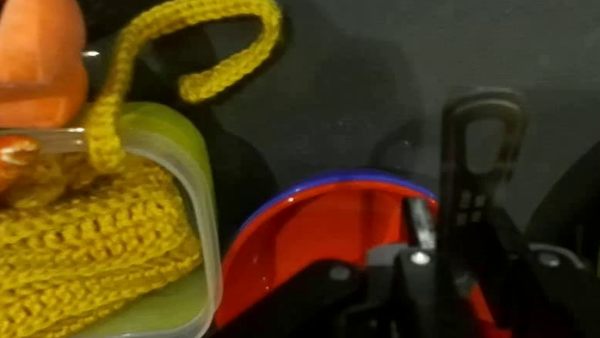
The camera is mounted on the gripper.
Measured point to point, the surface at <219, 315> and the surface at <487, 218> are seventeen centimetres apart.
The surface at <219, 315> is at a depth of twenty-eight centimetres.
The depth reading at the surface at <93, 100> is twenty-three centimetres.
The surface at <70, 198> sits twenty-five centimetres from the camera.
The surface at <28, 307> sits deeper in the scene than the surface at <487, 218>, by twelve centimetres.
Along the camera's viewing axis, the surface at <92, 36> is twenty-eight centimetres out.
